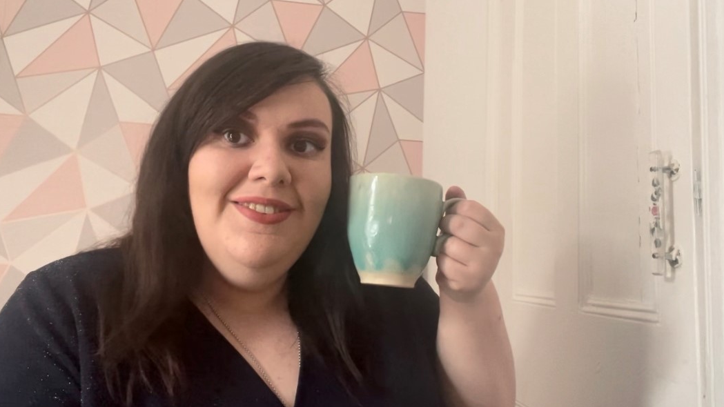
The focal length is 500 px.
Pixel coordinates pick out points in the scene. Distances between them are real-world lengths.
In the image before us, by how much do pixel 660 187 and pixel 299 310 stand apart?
484mm

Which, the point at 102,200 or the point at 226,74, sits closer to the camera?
the point at 226,74

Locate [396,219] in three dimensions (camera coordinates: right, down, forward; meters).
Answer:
(0.04, 0.02, 0.54)

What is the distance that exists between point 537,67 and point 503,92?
0.14 meters

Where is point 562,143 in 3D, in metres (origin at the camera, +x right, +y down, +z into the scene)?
(0.33, -0.10, 0.83)

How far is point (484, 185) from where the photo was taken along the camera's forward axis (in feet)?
3.75

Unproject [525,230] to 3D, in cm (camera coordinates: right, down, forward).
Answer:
(31, 5, 95)

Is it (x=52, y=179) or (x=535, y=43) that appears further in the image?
(x=52, y=179)

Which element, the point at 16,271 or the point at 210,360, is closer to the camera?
the point at 210,360

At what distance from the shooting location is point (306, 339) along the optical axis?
64 centimetres

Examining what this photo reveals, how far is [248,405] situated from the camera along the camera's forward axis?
546mm

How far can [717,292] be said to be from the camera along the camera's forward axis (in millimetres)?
534

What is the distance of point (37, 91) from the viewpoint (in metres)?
1.30

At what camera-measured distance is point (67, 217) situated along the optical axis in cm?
130

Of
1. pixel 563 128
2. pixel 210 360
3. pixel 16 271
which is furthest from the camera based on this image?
pixel 16 271

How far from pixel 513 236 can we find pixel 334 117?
466 mm

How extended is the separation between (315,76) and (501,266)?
60cm

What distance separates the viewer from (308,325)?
0.67 metres

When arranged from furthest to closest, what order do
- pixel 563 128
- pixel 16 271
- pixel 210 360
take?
pixel 16 271, pixel 563 128, pixel 210 360

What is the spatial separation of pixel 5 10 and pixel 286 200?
1208 millimetres

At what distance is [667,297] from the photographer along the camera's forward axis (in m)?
0.60

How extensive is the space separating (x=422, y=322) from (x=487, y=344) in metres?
0.11

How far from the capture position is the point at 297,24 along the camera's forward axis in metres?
1.47
